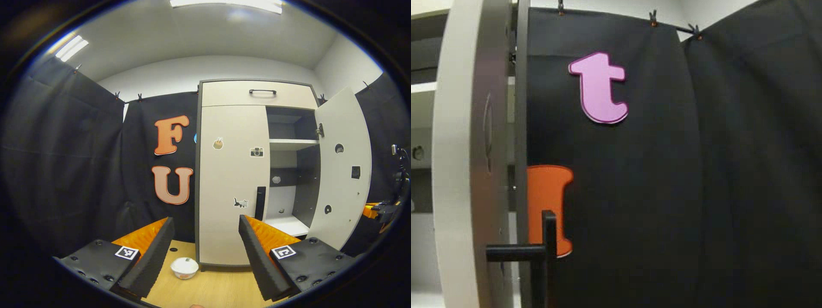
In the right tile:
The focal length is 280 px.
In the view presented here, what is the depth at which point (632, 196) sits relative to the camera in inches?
15.23

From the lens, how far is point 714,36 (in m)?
0.449

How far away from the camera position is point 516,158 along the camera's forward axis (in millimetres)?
148

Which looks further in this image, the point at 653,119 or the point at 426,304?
the point at 653,119

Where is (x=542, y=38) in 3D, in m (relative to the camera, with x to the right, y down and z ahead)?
(-0.101, -0.207, 0.386)

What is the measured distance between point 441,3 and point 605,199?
0.322m

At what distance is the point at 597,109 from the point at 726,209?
0.251 metres

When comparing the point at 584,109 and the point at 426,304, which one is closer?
the point at 426,304

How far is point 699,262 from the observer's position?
39.7 cm

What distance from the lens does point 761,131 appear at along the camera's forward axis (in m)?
0.360

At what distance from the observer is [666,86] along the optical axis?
442 mm

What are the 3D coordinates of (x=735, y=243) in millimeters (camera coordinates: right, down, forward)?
(185, 137, 366)

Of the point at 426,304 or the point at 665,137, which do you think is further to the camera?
the point at 665,137

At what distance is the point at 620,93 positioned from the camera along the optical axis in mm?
412

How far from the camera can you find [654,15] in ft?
1.549

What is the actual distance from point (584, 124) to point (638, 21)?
0.264 metres

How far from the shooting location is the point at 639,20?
0.463m

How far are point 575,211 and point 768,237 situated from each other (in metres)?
0.271

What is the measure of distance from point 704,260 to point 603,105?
0.996ft

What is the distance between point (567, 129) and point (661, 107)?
0.513ft

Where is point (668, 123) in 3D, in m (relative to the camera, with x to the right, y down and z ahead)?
(0.082, -0.055, 0.427)
